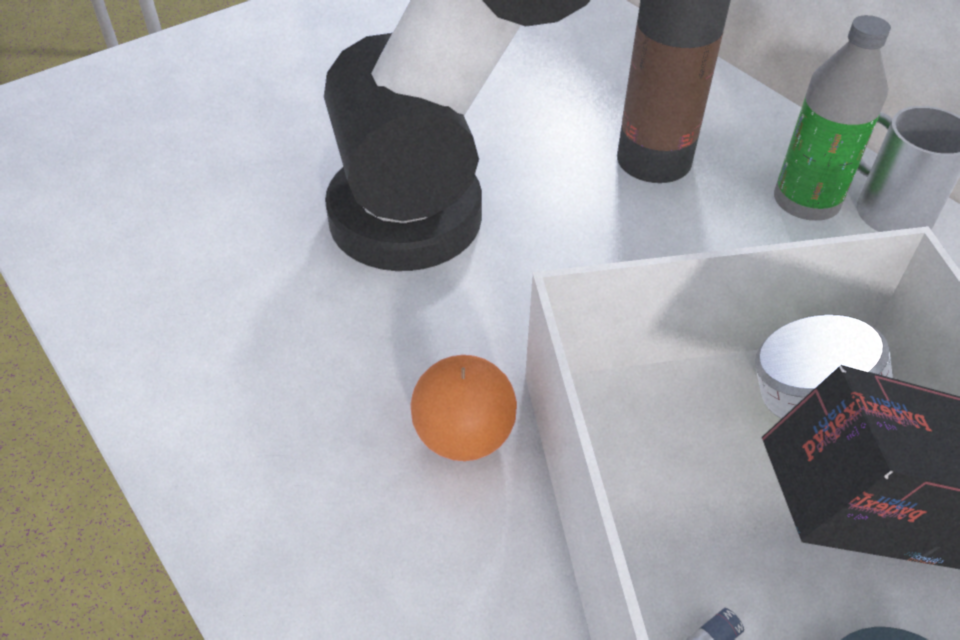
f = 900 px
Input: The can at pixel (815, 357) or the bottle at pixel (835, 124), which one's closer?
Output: The can, by the look of it.
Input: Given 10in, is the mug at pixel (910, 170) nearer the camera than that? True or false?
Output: False.
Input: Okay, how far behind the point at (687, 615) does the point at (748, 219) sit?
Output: The point at (748, 219) is 10.1in farther back.
